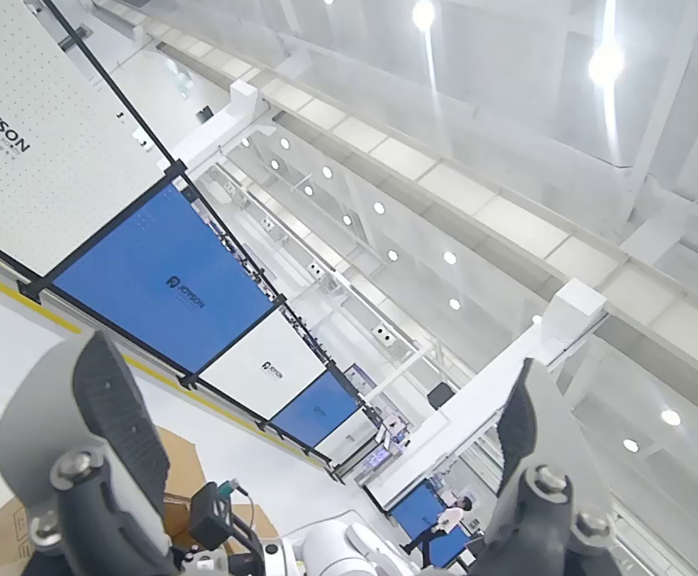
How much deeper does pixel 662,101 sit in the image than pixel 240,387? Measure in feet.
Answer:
8.9
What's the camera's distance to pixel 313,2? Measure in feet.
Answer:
34.9
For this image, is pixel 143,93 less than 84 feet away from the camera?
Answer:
yes
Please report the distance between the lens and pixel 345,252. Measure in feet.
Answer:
38.4
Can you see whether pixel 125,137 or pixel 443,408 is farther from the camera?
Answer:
pixel 443,408
